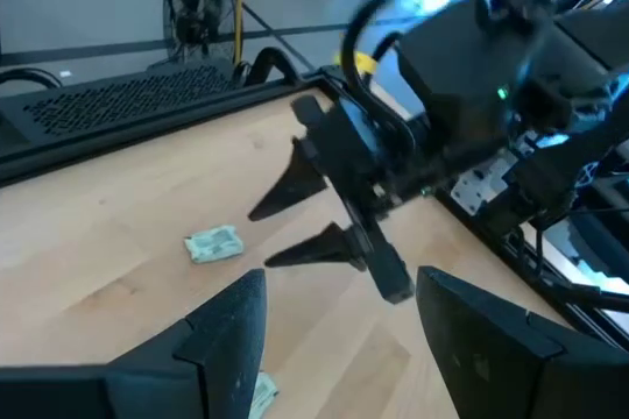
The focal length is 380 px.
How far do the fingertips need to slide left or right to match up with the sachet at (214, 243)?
left: 96 mm

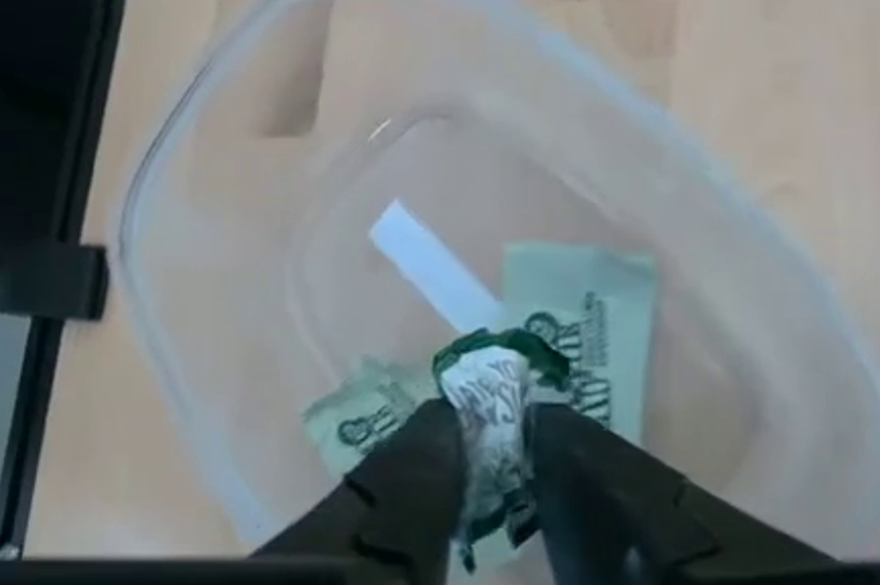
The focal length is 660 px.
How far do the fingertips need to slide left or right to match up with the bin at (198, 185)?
left: 80 mm

